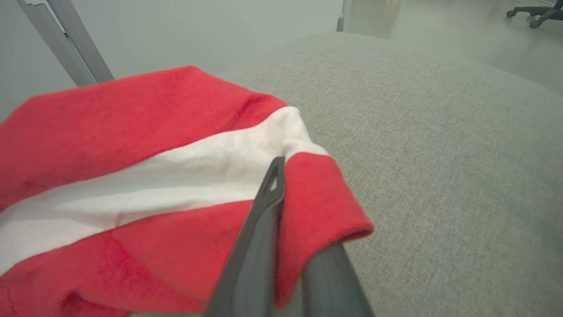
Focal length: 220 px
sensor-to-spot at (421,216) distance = 5.5 inches
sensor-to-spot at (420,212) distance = 5.6 inches
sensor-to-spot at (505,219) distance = 5.4 inches
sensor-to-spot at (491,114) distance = 8.4 inches
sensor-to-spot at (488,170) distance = 6.5 inches
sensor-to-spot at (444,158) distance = 6.9 inches
